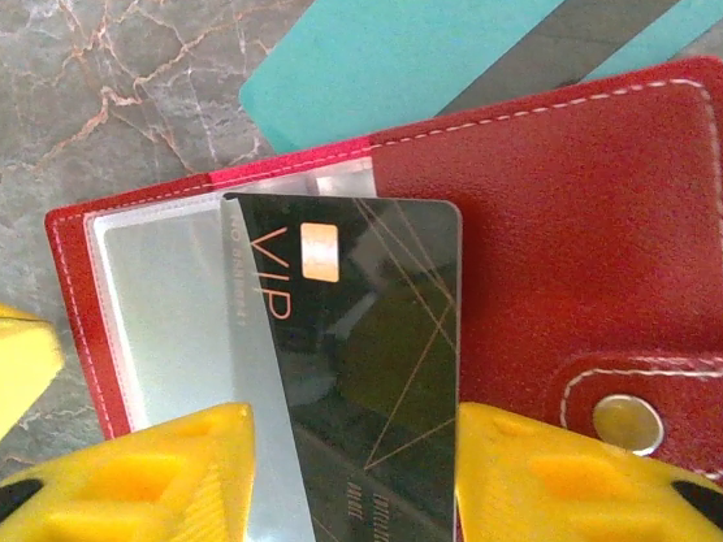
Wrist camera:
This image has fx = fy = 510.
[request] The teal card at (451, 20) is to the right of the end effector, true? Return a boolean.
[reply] True
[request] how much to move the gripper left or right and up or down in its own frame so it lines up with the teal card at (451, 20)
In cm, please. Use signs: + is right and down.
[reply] (1.8, -6.7)
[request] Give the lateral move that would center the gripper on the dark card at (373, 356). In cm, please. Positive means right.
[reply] 0.4
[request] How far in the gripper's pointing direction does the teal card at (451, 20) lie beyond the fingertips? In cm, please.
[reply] 3.4
